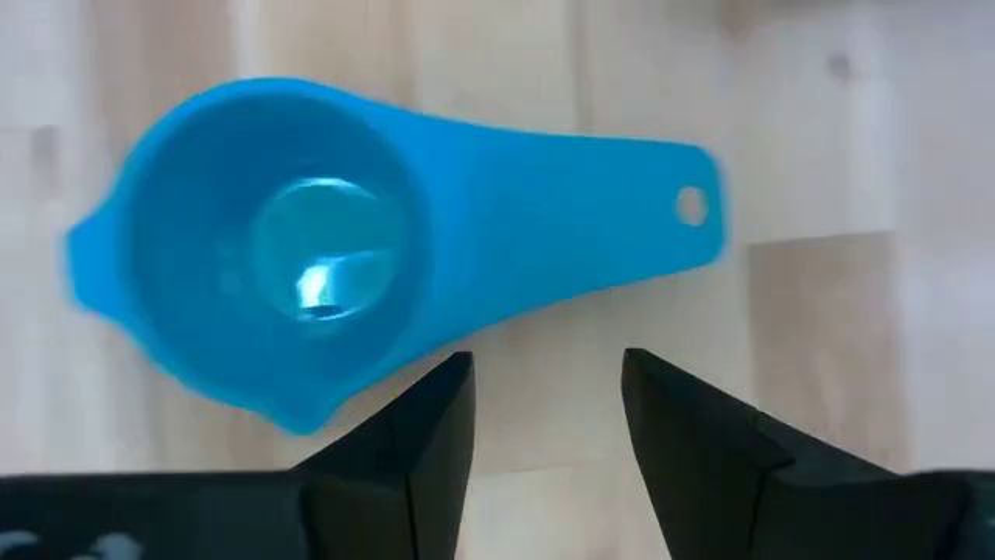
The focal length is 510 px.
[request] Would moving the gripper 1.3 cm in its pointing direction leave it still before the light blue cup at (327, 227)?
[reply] yes
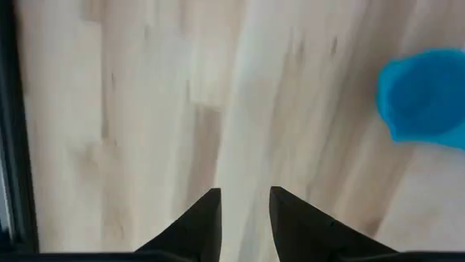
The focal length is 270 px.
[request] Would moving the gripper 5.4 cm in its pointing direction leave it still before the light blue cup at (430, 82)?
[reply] yes
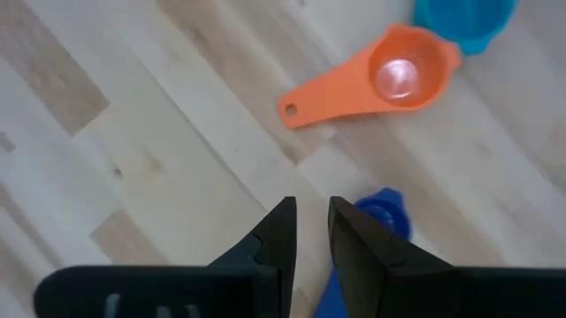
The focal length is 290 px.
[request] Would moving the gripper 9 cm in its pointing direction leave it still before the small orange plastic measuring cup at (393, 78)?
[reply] yes
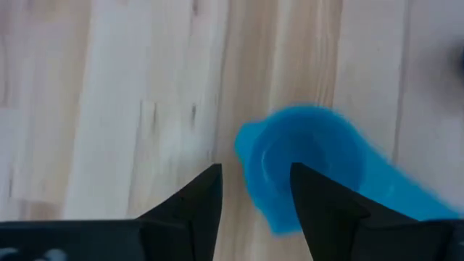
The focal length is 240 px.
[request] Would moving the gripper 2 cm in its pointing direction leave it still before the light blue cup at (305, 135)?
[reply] yes
